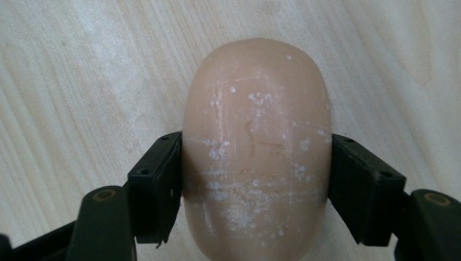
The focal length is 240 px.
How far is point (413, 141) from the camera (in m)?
0.108
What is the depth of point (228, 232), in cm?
7.3
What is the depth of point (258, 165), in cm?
7.1
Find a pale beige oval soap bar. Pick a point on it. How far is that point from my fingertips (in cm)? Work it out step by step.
Where the fingertips would meet: at (248, 144), depth ≈ 11.2 cm
Pale beige oval soap bar: at (257, 133), depth ≈ 7.1 cm
Forward = object depth - fingertip depth = 7.1 - 11.2 = -4.1 cm
Right of the fingertips ≈ -0.1 cm
Down from the fingertips ≈ -0.6 cm
Straight-line distance = √(forward² + right² + down²) = √((-4.1)² + (-0.1)² + (-0.6)²) = 4.1 cm
